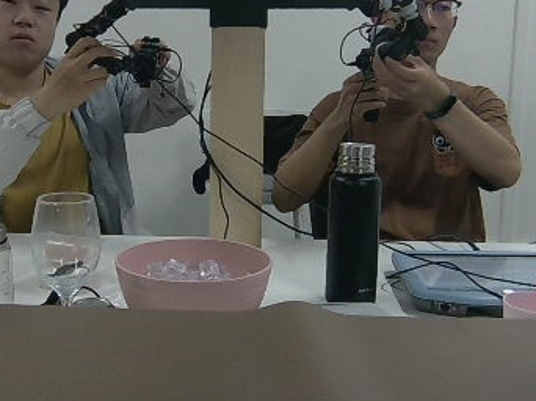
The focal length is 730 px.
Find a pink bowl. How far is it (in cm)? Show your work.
Position in the image: (234, 287)
Edges: (118, 274), (268, 274)
Span in pixels = 268 - 118 = 150 px
Physical span: about 17.6 cm
Depth = focal length * physical span / span in pixels = 730 * 17.6 / 150 = 85.7 cm
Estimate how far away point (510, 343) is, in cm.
62.5
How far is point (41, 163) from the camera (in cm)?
147.6
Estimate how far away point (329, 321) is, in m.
0.673
